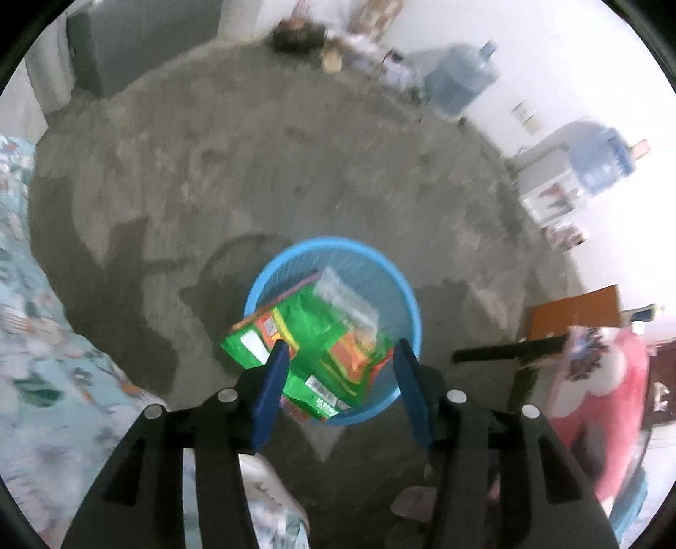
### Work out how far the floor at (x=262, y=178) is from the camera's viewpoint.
Roughly 551 mm.

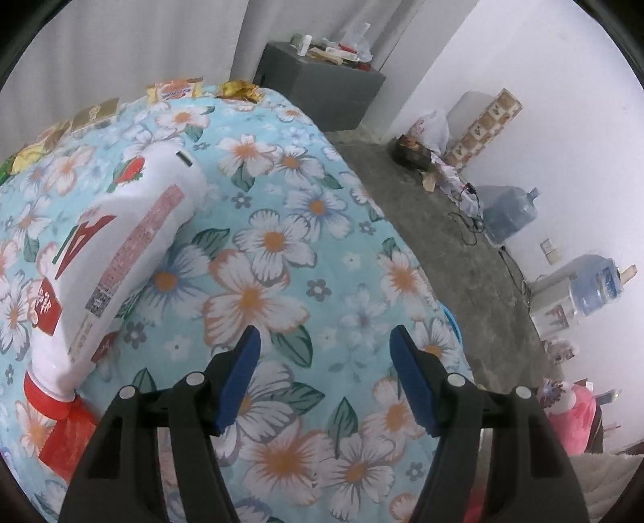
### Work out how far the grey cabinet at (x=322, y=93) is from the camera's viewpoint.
Roughly 867 mm.

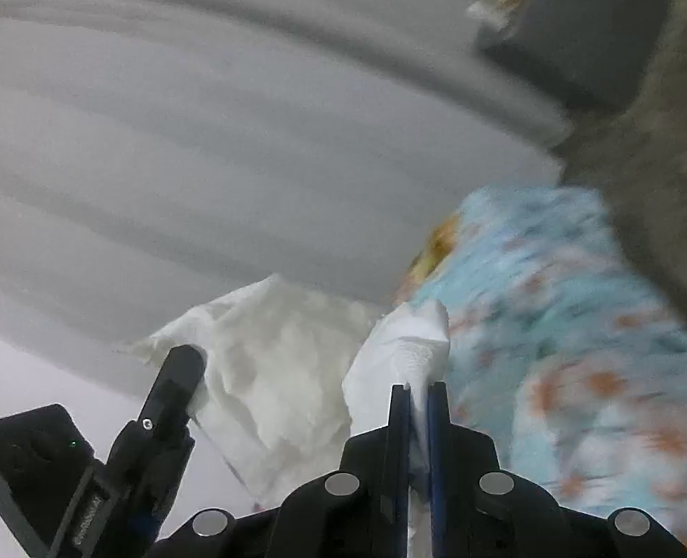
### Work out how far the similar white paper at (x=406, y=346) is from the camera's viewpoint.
Roughly 139 mm.

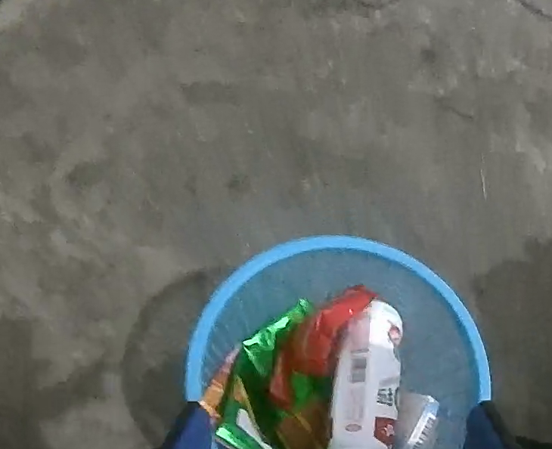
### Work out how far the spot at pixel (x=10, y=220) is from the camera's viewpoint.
Roughly 620 mm.

